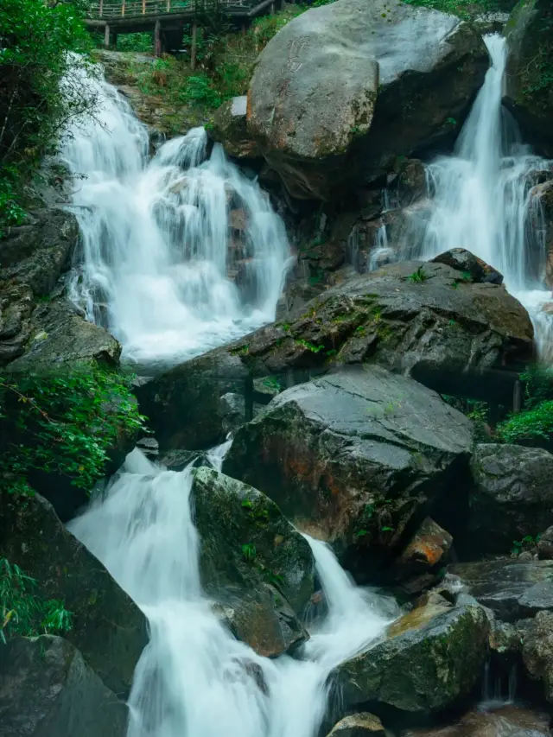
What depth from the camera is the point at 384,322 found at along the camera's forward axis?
29.2 ft

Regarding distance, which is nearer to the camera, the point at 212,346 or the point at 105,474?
the point at 105,474

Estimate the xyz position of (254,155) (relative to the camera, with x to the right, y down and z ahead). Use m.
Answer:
(-0.49, -4.71, 15.14)

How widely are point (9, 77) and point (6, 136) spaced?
0.93 metres

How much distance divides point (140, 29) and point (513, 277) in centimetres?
1707

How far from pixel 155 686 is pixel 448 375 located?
5.30 metres

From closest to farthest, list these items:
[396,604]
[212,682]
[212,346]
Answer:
[212,682], [396,604], [212,346]

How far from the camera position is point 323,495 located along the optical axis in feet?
23.1

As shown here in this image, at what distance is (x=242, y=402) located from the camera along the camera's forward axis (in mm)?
9359

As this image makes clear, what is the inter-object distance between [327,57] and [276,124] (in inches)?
67.4

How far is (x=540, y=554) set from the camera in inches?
267

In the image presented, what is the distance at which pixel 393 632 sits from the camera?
17.6 feet

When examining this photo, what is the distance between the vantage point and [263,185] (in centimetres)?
1535

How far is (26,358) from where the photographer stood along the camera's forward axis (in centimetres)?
811

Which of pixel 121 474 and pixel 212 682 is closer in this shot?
pixel 212 682

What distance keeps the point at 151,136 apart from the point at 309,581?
13224 millimetres

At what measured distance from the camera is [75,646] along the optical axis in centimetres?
461

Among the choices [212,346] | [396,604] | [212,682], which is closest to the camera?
[212,682]

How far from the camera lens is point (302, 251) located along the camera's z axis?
46.9 feet

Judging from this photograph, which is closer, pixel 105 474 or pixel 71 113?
pixel 105 474

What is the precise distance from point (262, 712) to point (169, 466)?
11.8 feet

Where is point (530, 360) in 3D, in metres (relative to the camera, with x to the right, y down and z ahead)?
(3.46, -0.11, 9.34)

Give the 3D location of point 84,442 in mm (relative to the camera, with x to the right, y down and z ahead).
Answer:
(-1463, 565, 5223)
